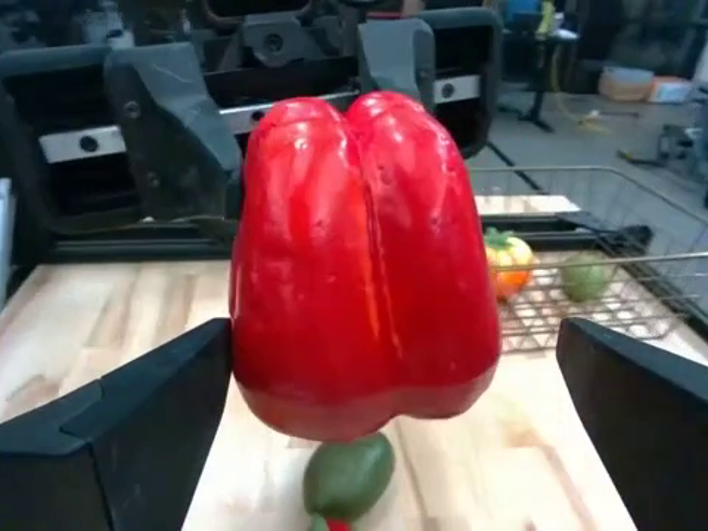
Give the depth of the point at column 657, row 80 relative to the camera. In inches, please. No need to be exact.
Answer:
186
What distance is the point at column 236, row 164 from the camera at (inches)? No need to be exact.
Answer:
5
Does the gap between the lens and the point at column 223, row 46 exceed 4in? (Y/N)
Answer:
Y
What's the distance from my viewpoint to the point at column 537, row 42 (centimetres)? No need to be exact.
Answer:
412
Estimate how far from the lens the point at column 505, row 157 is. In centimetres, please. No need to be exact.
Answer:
334
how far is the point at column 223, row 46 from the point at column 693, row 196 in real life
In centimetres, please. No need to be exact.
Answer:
368
